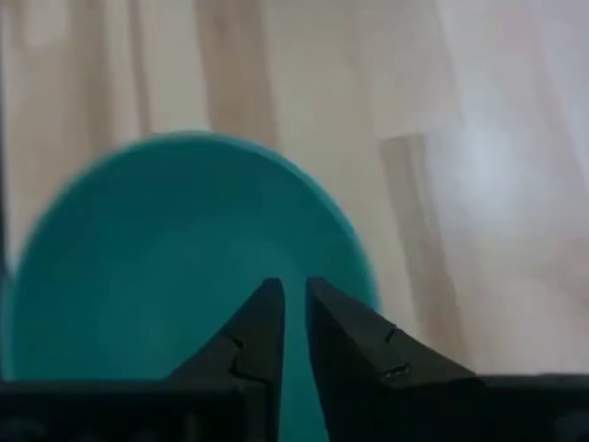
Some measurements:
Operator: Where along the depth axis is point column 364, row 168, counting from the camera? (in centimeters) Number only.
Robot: 22.4
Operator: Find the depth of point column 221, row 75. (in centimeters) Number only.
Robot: 24.1
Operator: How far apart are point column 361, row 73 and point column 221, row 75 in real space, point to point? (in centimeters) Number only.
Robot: 8.0
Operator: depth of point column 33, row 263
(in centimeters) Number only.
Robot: 16.5
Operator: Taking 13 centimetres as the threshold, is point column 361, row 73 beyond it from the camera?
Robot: Yes
